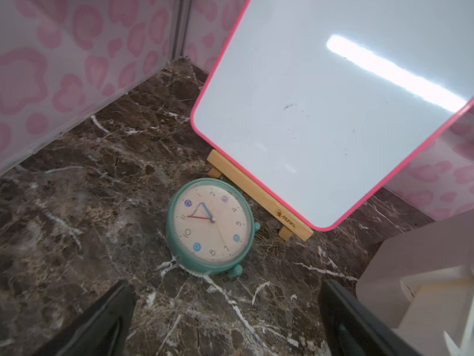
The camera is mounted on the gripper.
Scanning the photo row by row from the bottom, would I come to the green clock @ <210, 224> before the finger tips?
no
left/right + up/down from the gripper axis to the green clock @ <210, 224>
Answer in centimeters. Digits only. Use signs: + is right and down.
-2.3, 8.9
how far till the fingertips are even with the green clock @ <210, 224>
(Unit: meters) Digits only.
0.153
